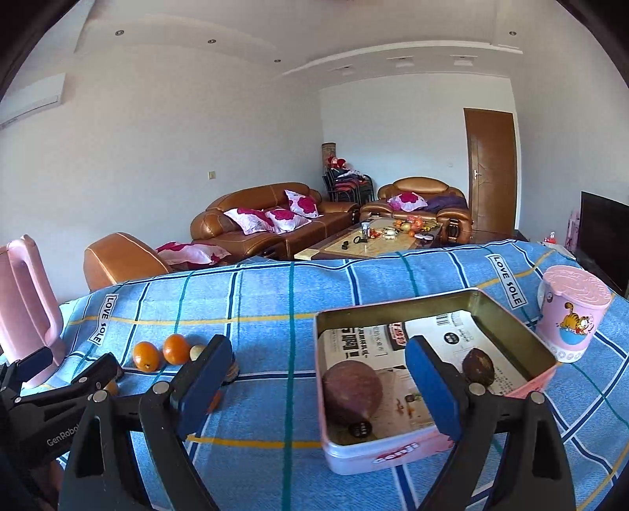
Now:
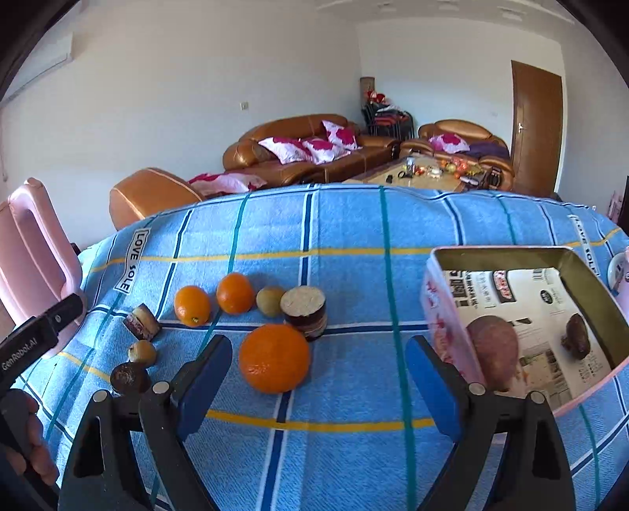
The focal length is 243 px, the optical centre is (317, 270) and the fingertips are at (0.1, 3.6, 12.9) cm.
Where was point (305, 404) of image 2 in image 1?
[214, 426]
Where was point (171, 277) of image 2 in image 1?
[132, 335]
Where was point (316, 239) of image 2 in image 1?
[237, 309]
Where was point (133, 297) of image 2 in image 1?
[103, 348]
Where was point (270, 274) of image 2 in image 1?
[203, 336]
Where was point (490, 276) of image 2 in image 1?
[385, 329]
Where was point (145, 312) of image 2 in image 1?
[112, 360]
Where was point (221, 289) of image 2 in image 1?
[166, 345]
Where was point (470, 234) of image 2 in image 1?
[367, 294]
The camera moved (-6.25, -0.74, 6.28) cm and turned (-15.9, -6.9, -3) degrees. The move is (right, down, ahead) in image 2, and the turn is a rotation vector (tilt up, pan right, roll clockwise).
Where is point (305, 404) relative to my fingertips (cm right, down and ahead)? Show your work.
Same point in image 1: (214, 426)
Lens distortion: too large to triangulate
Depth ≈ 13.6 cm
Right of the camera ≈ -0.7 cm
Down from the camera ≈ 8.4 cm
From the fingertips = (right, down, depth) - fingertips = (-0.7, 8.4, 13.6) - (0.1, 3.6, 12.9) = (-0.8, 4.8, 0.7) cm
If I closed now, would that point be between the fingertips? no
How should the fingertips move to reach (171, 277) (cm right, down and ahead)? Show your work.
Same point in image 1: (132, 335)
Lens distortion: too large to triangulate
Depth ≈ 23.8 cm
Right of the camera ≈ -16.5 cm
Down from the camera ≈ 0.7 cm
From the fingertips = (right, down, depth) - fingertips = (-16.5, 0.7, 23.8) - (0.1, 3.6, 12.9) = (-16.6, -2.9, 10.9) cm
If I closed now, would that point be between the fingertips? no
